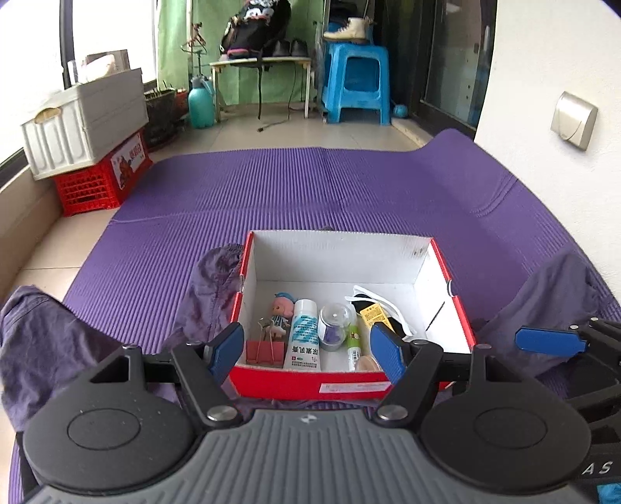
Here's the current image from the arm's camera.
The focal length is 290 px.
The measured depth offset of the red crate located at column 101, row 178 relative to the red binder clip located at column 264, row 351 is 0.282 m.
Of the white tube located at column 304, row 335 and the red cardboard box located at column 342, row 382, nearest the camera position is the red cardboard box.
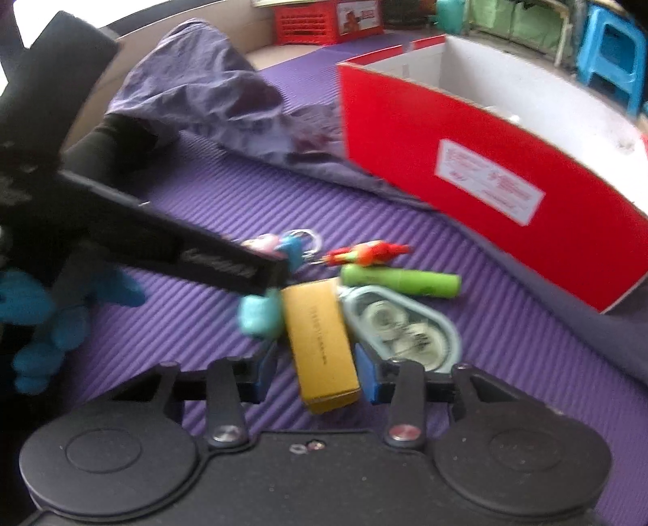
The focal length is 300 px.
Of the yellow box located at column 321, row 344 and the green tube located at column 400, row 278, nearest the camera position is the yellow box.
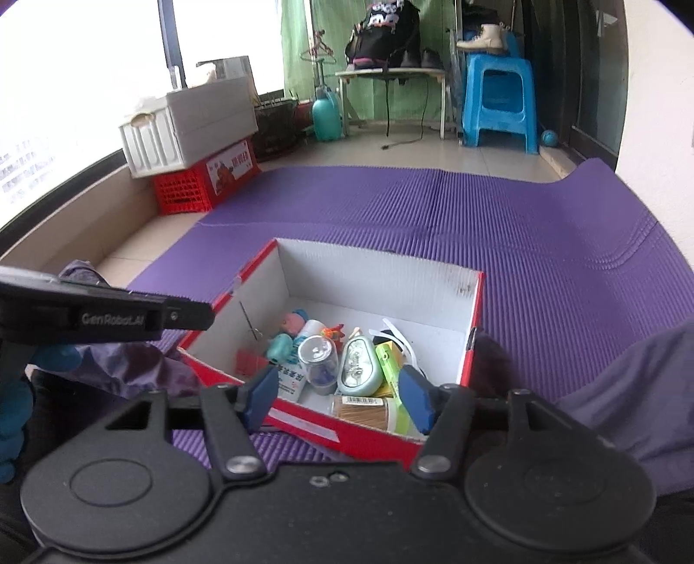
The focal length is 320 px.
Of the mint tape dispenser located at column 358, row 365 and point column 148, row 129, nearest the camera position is the mint tape dispenser located at column 358, row 365.
